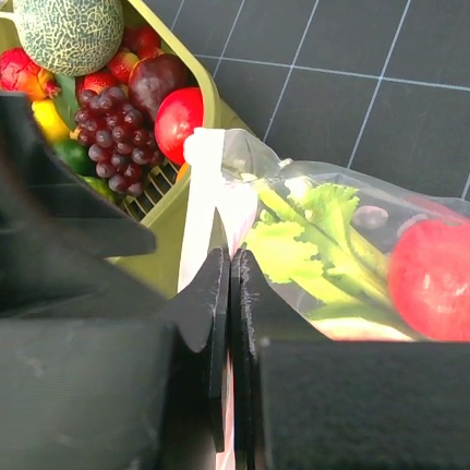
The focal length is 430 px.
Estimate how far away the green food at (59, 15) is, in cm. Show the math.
Real span ~ 10.6 cm
Opposite edges: (14, 15), (122, 15)
Apparent span = 122 - 14 = 108 px
Distance = focal length * real span / apparent span = 430 * 10.6 / 108 = 42.2 cm
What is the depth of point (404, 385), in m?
0.03
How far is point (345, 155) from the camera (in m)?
0.43
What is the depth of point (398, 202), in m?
0.38
